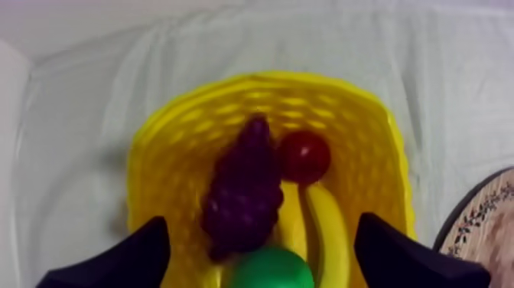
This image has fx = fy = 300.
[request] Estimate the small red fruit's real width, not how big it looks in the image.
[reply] 1.8 inches.
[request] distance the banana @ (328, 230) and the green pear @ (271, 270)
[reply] 2.5 inches.
